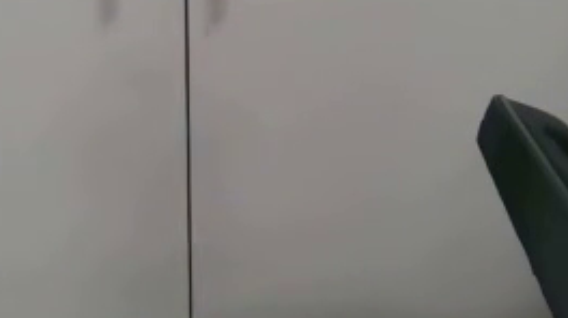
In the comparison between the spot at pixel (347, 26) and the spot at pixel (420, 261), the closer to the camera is the spot at pixel (347, 26).
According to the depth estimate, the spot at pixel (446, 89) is 568mm from the camera.
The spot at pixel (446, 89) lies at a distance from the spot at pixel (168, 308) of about 332mm.
